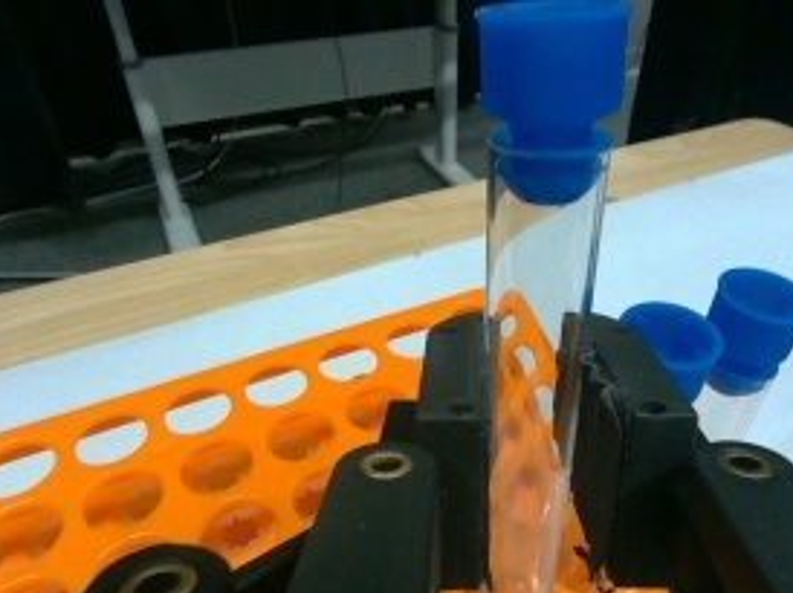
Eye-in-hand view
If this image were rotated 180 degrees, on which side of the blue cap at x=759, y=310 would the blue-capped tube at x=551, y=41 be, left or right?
right
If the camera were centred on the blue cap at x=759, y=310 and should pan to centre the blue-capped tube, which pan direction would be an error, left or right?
right
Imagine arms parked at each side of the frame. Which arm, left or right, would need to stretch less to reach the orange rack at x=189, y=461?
left
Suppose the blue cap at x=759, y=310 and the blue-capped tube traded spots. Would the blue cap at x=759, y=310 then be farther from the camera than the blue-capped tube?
no
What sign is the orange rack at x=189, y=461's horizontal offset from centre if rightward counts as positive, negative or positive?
negative
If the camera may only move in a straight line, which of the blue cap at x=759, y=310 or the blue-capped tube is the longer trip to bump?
the blue cap
